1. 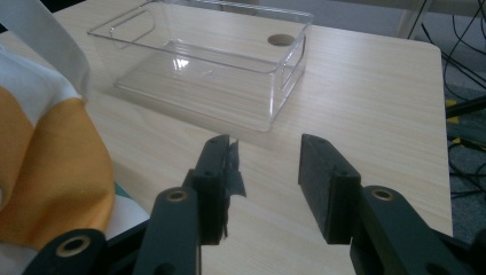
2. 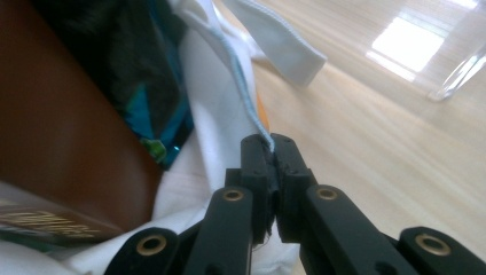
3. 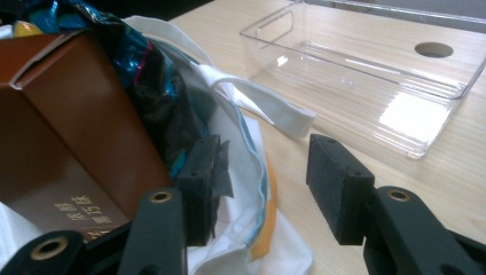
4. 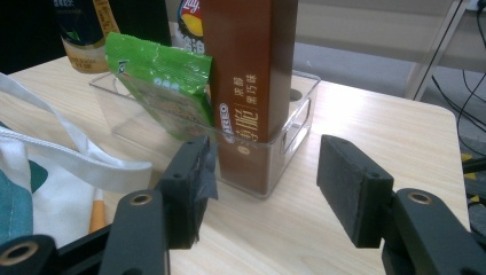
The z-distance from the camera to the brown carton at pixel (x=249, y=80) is 0.185 metres.
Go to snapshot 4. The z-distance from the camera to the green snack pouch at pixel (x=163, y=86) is 0.215 metres.
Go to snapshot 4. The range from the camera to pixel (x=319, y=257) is 0.215 metres.
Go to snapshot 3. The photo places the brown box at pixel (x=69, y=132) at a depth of 0.095 metres.
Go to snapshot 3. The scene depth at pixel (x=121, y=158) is 0.128 metres.
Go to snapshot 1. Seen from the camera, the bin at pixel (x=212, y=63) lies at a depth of 0.253 metres.
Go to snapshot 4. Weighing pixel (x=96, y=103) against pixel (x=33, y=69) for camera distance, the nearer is pixel (x=96, y=103).
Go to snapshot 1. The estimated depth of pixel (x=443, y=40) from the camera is 1.639 metres.
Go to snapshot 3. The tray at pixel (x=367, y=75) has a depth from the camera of 0.233 metres.
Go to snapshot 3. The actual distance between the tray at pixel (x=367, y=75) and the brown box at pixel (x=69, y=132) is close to 0.237 metres.
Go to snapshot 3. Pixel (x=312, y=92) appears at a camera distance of 0.319 metres.
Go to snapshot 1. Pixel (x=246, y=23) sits 0.401 metres from the camera.
